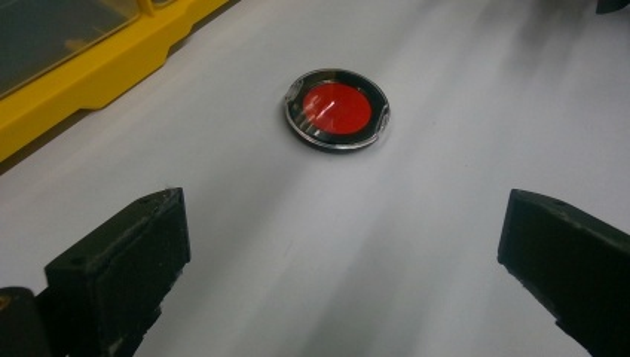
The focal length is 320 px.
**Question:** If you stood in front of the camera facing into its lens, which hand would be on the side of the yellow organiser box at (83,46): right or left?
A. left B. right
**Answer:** B

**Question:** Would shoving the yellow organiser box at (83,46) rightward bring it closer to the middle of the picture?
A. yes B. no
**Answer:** A

